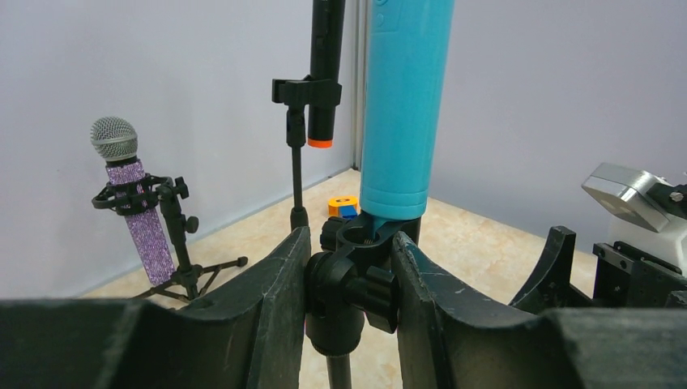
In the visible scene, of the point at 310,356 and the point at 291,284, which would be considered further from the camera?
the point at 310,356

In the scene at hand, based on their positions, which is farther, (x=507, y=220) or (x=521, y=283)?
(x=507, y=220)

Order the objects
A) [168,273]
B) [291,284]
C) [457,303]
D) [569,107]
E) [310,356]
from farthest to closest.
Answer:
1. [569,107]
2. [168,273]
3. [310,356]
4. [291,284]
5. [457,303]

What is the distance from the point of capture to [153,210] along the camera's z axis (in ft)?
1.550

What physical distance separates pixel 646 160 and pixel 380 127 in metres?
0.668

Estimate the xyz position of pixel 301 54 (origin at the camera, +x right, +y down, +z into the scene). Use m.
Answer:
(-0.102, -0.302, 0.755)

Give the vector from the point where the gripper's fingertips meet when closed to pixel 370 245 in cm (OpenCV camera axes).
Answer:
(0.8, -0.1, -1.9)

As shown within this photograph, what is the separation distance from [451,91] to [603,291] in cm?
57.8

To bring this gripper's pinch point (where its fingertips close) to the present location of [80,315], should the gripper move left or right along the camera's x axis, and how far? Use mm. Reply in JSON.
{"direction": "left", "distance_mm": 25}

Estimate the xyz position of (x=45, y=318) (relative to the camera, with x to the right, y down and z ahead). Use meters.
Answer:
(-0.028, 0.012, 0.033)

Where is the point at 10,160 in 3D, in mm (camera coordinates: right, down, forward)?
(-436, -45, 447)

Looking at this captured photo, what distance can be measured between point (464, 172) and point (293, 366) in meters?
0.774

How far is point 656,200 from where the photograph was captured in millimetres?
213

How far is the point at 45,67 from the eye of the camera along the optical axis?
44.5 cm

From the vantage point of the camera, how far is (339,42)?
399 mm

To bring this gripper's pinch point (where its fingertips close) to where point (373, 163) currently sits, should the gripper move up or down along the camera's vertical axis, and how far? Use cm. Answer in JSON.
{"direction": "up", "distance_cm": 3.2}

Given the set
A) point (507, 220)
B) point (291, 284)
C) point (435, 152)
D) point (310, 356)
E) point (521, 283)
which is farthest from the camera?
point (435, 152)

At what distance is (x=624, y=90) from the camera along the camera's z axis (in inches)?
22.49

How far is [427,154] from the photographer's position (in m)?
0.135

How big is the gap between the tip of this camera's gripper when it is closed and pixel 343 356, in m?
0.045

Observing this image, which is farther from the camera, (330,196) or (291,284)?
(330,196)

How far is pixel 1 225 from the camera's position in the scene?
0.460 m

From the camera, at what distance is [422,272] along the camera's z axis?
97 millimetres

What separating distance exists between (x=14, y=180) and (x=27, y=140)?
0.181 ft

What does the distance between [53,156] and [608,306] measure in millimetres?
660

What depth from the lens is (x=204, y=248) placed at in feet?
2.099
